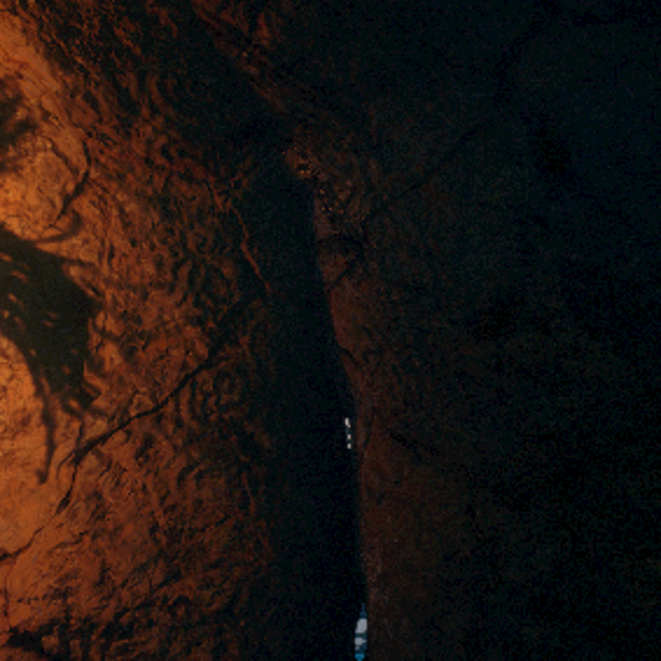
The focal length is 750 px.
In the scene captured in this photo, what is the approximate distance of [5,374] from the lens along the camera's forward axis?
5.47 meters

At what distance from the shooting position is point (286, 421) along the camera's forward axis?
4.72m

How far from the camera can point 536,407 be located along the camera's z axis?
13.2 ft

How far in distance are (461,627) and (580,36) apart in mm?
3296

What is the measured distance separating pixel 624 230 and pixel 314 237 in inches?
74.7

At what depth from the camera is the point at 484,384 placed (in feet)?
13.8

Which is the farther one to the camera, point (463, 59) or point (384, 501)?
point (463, 59)

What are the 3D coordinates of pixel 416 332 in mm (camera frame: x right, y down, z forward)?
(489, 24, 4518)

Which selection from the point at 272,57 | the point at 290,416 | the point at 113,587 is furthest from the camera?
the point at 290,416

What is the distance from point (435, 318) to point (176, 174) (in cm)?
201

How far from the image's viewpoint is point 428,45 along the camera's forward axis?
4.52 meters

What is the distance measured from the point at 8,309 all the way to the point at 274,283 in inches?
83.8

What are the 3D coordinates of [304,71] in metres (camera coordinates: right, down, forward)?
(-0.17, -1.50, 4.46)

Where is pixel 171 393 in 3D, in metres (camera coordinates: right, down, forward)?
(-1.06, 0.42, 4.85)

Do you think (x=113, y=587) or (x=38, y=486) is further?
(x=38, y=486)

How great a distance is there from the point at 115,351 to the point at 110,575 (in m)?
1.60

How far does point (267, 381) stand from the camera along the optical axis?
475cm

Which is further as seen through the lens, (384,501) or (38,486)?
(38,486)

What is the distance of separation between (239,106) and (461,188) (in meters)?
1.46

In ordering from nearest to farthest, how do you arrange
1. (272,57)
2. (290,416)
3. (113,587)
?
(113,587), (272,57), (290,416)

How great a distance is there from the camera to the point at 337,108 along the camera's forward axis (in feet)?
15.6

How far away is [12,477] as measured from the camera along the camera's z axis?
5.13 meters

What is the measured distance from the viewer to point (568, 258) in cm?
441
